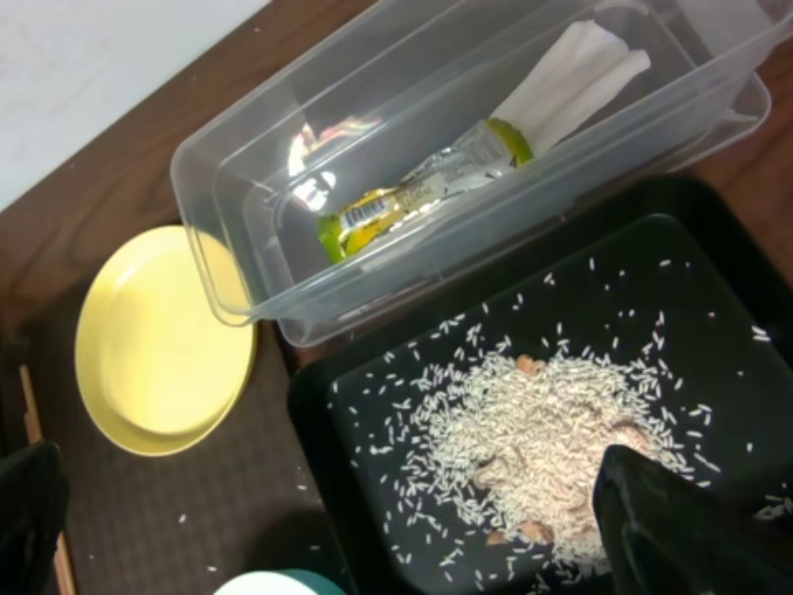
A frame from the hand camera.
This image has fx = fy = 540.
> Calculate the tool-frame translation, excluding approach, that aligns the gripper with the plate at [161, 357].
5.5 in left, 6.4 in down
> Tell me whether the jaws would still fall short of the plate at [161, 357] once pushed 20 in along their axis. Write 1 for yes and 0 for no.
0
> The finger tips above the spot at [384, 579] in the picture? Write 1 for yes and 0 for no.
1
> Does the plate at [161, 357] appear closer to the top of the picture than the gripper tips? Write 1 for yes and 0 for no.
1
